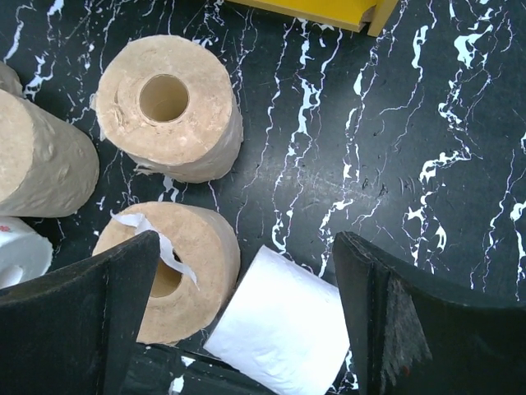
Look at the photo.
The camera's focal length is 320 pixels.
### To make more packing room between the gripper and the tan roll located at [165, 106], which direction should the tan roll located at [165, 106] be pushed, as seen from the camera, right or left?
left

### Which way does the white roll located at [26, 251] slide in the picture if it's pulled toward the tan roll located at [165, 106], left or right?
right

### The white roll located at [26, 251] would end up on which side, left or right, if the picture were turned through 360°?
left

